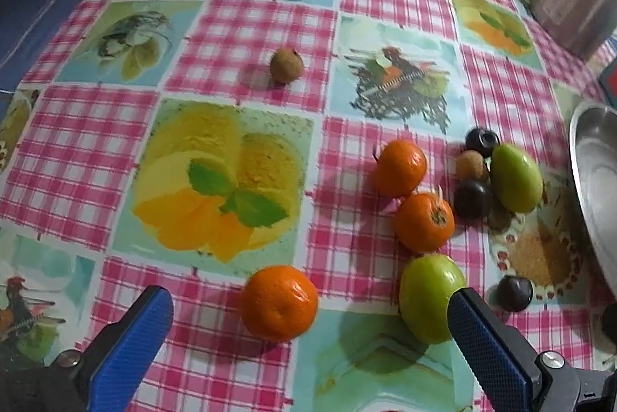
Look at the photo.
If this photo were flipped left to right, would the orange seen at column 279, row 299 appear to the left or right of the green fruit seen at column 432, row 277?
right
To avoid crossing, the arm entering from the image's right edge should take which object, the green fruit seen at column 432, row 277 or the orange seen at column 279, row 299?
the green fruit
With y measured upward from the image's bottom edge, which of the small brown fruit seen at column 285, row 67 or the orange seen at column 279, row 299 comes first when sorting by y ascending?
the orange
